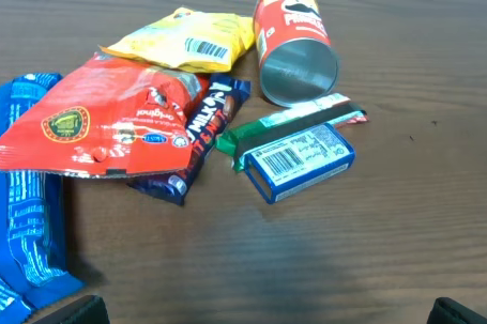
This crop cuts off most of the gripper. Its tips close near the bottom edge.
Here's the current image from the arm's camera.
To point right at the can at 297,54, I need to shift 1.0 inches to the right and 2.0 inches up.
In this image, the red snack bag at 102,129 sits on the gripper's left.
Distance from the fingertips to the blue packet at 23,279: 5.8 inches.
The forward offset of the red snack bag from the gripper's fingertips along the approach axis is 5.5 inches.
